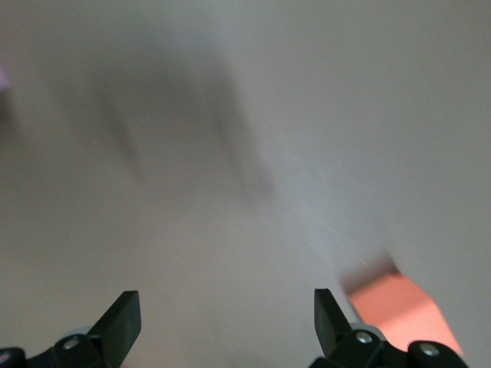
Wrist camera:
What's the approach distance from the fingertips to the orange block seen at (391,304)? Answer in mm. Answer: About 107 millimetres
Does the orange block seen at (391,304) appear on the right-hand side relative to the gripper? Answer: Yes
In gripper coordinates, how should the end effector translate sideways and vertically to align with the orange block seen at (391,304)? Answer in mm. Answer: Right: 149 millimetres / down: 66 millimetres
